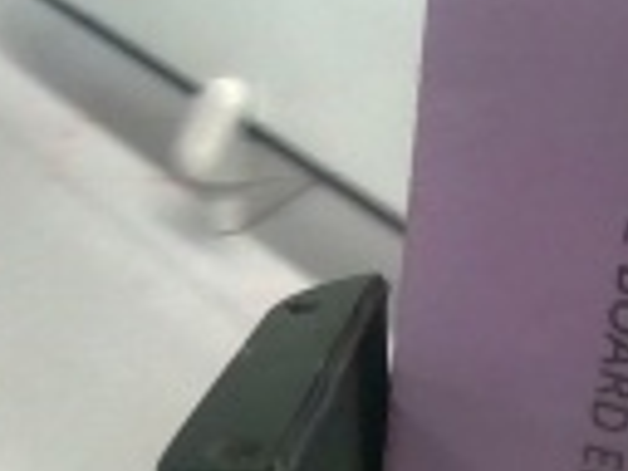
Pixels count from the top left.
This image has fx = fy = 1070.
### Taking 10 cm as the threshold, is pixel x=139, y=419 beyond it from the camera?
yes

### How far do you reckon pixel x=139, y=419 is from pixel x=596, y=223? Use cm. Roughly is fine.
16 cm

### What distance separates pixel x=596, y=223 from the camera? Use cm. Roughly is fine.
7 cm

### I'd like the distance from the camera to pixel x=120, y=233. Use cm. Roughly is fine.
26 cm

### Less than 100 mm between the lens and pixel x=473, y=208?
yes

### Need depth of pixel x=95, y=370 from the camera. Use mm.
231 mm

